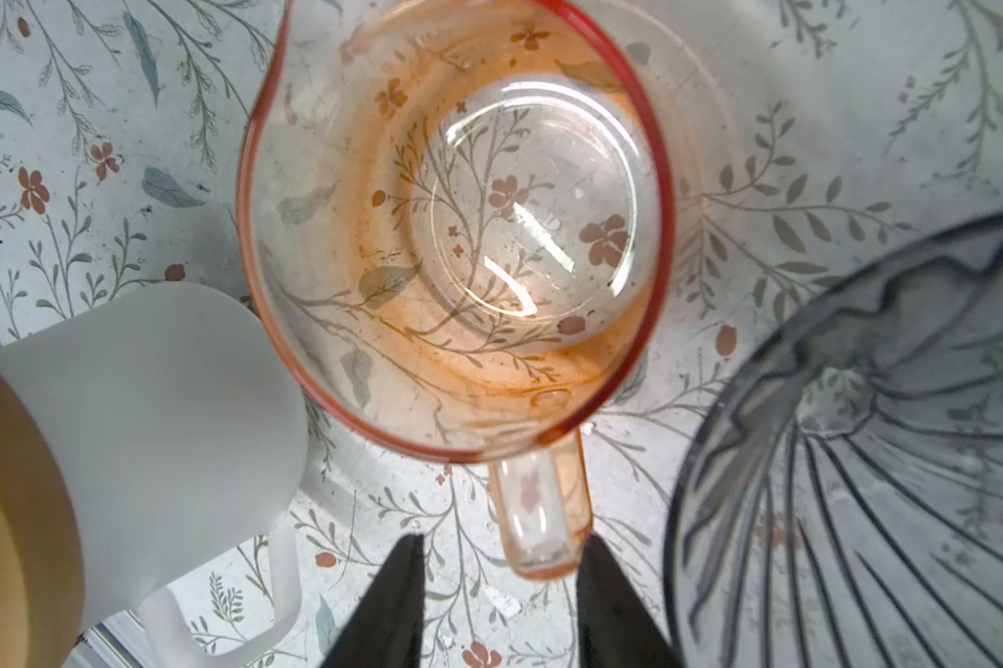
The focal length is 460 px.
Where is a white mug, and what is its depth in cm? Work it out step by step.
Pixel: (155, 388)
Edge pixels: (117, 299), (244, 664)
Apparent size = sqrt((244 - 117)^2 + (664 - 299)^2) = 386 px
Physical size: about 11.9 cm
Distance from the camera = focal length * physical size / apparent size = 460 * 11.9 / 386 = 14.2 cm
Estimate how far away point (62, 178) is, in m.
0.205
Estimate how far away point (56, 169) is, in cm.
20.5
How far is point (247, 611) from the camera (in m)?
0.221
